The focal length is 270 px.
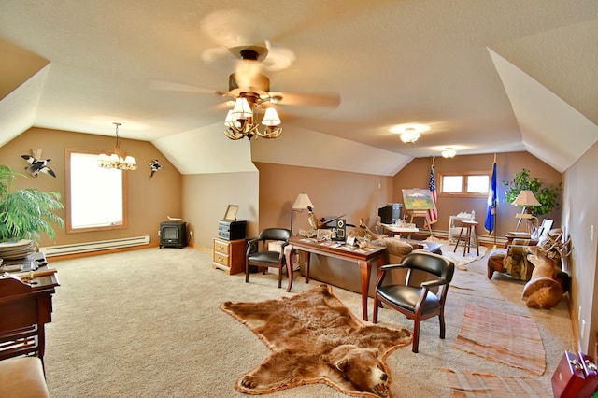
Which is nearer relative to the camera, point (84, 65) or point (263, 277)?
point (84, 65)

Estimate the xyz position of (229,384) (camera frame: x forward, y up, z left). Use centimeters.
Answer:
(206, -139, 52)

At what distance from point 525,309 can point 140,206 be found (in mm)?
7180

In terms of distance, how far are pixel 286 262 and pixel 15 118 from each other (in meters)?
3.91

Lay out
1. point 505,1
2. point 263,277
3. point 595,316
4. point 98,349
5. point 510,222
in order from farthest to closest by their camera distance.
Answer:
1. point 510,222
2. point 263,277
3. point 98,349
4. point 595,316
5. point 505,1

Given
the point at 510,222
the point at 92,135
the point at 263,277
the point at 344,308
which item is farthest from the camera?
the point at 510,222

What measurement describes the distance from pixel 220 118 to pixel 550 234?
214 inches

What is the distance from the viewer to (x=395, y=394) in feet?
6.49

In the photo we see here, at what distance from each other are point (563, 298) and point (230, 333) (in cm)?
445

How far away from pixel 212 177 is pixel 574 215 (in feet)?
20.0

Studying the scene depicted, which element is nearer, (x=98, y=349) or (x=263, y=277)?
(x=98, y=349)

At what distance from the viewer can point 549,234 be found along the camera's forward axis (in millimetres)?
4305

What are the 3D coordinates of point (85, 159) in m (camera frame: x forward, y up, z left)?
(5.61, 0.81, 4.38)

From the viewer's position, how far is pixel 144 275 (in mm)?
4551

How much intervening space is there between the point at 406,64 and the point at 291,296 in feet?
9.82

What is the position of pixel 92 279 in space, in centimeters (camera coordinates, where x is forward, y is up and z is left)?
(429, -127, 323)

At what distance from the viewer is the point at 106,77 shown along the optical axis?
257 cm

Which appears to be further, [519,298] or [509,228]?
[509,228]

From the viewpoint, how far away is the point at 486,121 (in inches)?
153

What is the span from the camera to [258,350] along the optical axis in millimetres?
2482

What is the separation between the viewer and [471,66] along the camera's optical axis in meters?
2.17

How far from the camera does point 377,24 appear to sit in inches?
64.1

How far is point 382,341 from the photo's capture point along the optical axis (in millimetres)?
2623
